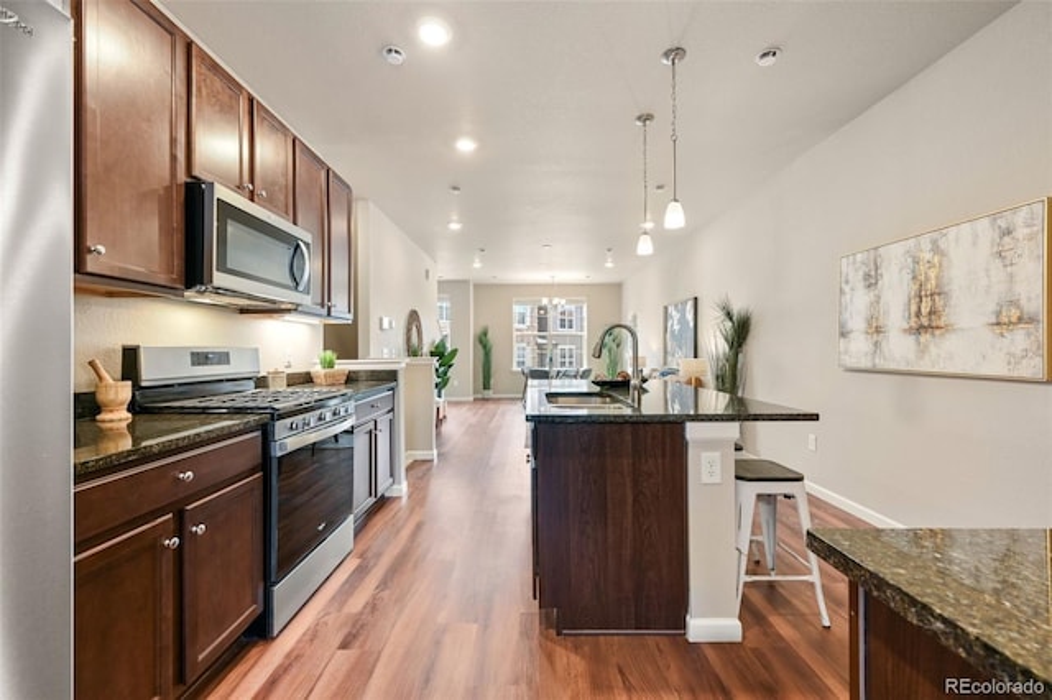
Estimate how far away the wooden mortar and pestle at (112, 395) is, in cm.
176.3
